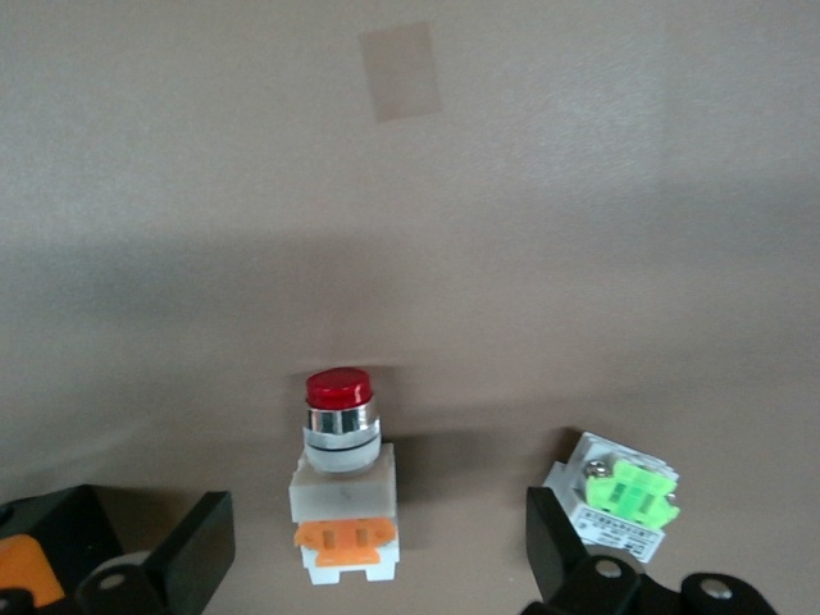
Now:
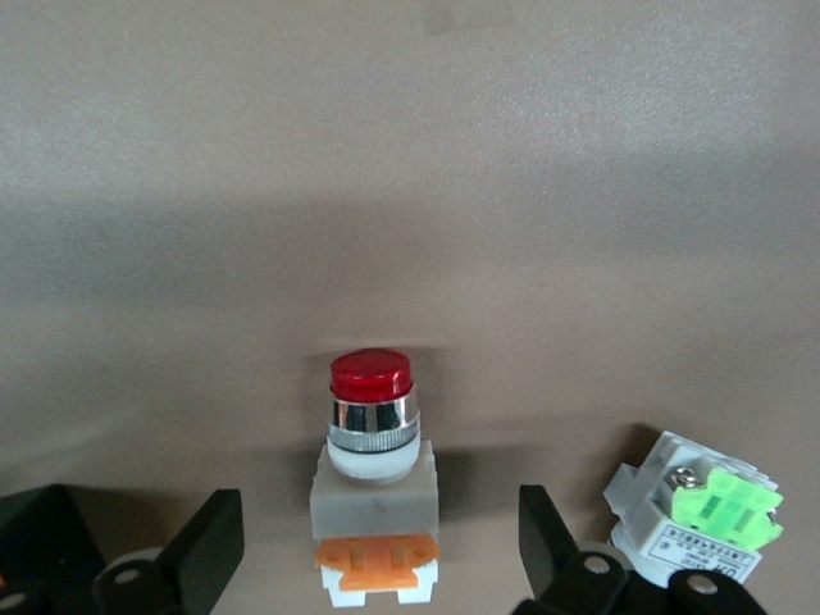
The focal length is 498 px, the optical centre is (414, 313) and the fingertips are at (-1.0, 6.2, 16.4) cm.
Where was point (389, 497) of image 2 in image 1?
[353, 486]
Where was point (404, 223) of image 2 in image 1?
[365, 266]
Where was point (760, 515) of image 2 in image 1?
[659, 499]
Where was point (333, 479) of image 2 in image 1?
[309, 473]
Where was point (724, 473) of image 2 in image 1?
[627, 464]
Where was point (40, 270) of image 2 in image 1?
[76, 309]
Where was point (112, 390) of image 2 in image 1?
[131, 405]
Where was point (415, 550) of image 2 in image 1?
[376, 531]
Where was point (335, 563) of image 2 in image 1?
[311, 543]
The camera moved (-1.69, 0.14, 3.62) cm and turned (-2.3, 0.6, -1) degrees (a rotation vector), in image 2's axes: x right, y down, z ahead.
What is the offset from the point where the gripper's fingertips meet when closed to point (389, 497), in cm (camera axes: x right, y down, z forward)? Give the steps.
Match in image 1: (353, 486)
Lens distortion: small
With the camera's turn undone = (353, 486) rotated by (2.3, -0.6, 1) degrees = (346, 463)
Disparity in x = 346 − 389 = -43 px
Pixels from centre = 346 − 414 = -68 px
Depth = (focal length × move right − pixels from centre × move ahead) ÷ disparity = (498 × (-1.69) − (-68) × 3.62) ÷ (-43) = (-841.62 − (-246.16)) ÷ (-43) = -595.46 ÷ (-43) = 13.8 cm
Right of the camera = (x − centre x) × depth ÷ focal length = (389 − 414) × 13.8 ÷ 498 = -0.7 cm
Down from the camera = (y − centre y) × depth ÷ focal length = (497 − 313) × 13.8 ÷ 498 = 5.1 cm
Offset = (right, down, depth) − fingertips = (-0.7, 5.1, 13.8) − (-1.0, 6.2, 16.4) = (0.3, -1.1, -2.6) cm
Would the fingertips close on that exact spot? maybe
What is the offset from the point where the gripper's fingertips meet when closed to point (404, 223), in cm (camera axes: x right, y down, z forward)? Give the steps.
Match in image 1: (365, 266)
Lens distortion: small
With the camera's turn undone = (365, 266) rotated by (2.3, -0.6, 1) degrees = (360, 245)
Disparity in x = 360 − 404 = -44 px
Pixels from centre = 360 − 414 = -54 px
Depth = (focal length × move right − pixels from centre × move ahead) ÷ disparity = (498 × (-1.69) − (-54) × 3.62) ÷ (-44) = (-841.62 − (-195.48)) ÷ (-44) = -646.14 ÷ (-44) = 14.7 cm
Right of the camera = (x − centre x) × depth ÷ focal length = (404 − 414) × 14.7 ÷ 498 = -0.3 cm
Down from the camera = (y − centre y) × depth ÷ focal length = (223 − 313) × 14.7 ÷ 498 = -2.7 cm
Offset = (right, down, depth) − fingertips = (-0.3, -2.7, 14.7) − (-1.0, 6.2, 16.4) = (0.7, -8.9, -1.7) cm
Would the fingertips close on that exact spot? no
